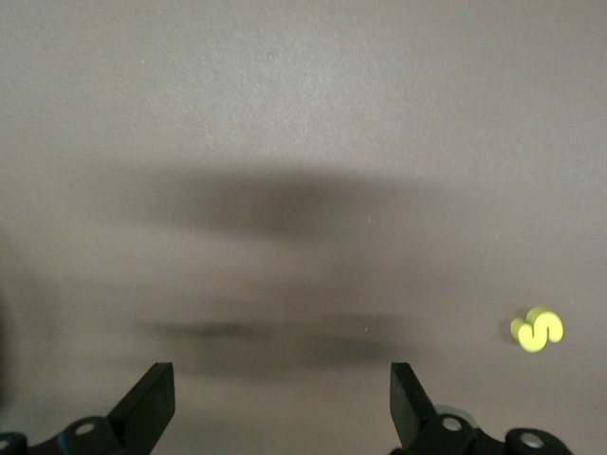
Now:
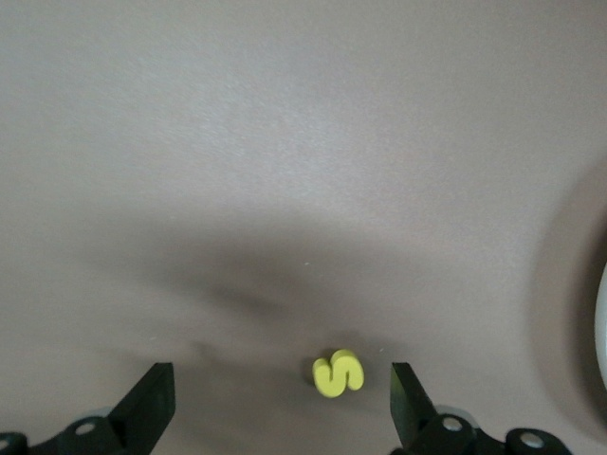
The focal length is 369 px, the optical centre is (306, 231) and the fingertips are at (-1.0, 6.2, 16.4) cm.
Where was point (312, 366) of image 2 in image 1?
[510, 326]
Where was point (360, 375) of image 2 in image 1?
[560, 329]
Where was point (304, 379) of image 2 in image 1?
[504, 339]
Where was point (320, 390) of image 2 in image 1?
[523, 346]
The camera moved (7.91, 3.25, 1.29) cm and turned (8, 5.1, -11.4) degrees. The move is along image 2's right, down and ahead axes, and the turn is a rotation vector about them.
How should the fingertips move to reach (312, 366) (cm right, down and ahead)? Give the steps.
Match in image 1: (510, 326)
Lens distortion: small
Without the rotation = (510, 326) rotated by (-8, -5.1, 11.4) degrees = (451, 414)
Parallax in x = 451 - 312 = 139 px
Pixels from centre = 451 - 306 = 145 px
Depth = (focal length * move right - pixels from centre * move ahead) / parallax = (369 * 7.91 - 145 * 1.29) / 139 = (2918.79 - 187.05) / 139 = 2731.74 / 139 = 19.7 cm
Right of the camera = (x - centre x) * depth / focal length = (312 - 306) * 19.7 / 369 = 0.3 cm
Down from the camera = (y - centre y) * depth / focal length = (366 - 231) * 19.7 / 369 = 7.2 cm
From the fingertips = (right, down, depth) - fingertips = (0.3, 7.2, 19.7) - (-1.0, 6.2, 16.4) = (1.3, 1.0, 3.3) cm
Between the fingers? no
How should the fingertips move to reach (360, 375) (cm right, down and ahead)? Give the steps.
Match in image 1: (560, 329)
Lens distortion: small
Without the rotation = (560, 329) rotated by (-8, -5.1, 11.4) degrees = (498, 426)
Parallax in x = 498 - 360 = 138 px
Pixels from centre = 498 - 306 = 192 px
Depth = (focal length * move right - pixels from centre * move ahead) / parallax = (369 * 7.91 - 192 * 1.29) / 138 = (2918.79 - 247.68) / 138 = 2671.11 / 138 = 19.4 cm
Right of the camera = (x - centre x) * depth / focal length = (360 - 306) * 19.4 / 369 = 2.8 cm
Down from the camera = (y - centre y) * depth / focal length = (375 - 231) * 19.4 / 369 = 7.6 cm
From the fingertips = (right, down, depth) - fingertips = (2.8, 7.6, 19.4) - (-1.0, 6.2, 16.4) = (3.8, 1.4, 3.0) cm
Between the fingers? no
